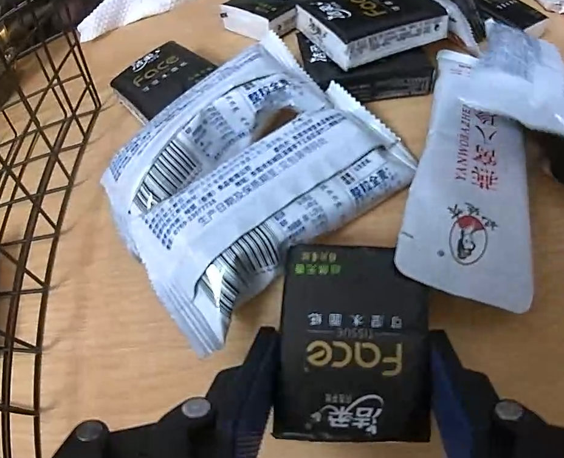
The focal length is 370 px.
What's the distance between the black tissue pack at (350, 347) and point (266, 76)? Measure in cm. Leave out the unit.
11.3
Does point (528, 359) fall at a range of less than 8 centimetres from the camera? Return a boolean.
false
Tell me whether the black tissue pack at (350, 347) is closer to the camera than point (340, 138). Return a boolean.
true
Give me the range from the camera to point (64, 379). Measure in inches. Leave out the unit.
5.2
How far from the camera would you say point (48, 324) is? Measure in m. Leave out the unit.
0.147
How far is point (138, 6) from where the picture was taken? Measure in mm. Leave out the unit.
261
